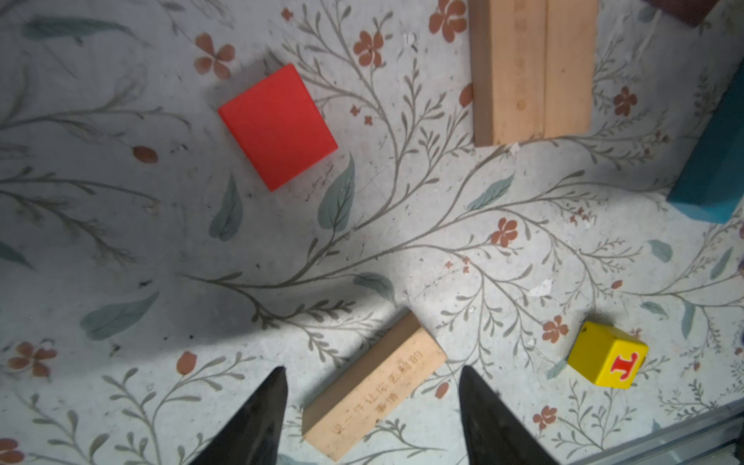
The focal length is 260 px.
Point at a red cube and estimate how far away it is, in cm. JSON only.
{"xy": [272, 118], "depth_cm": 9.1}
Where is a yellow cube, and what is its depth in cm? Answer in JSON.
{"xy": [608, 354], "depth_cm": 14.9}
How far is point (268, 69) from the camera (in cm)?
10.0
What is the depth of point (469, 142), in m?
0.123
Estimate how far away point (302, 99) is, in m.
0.091
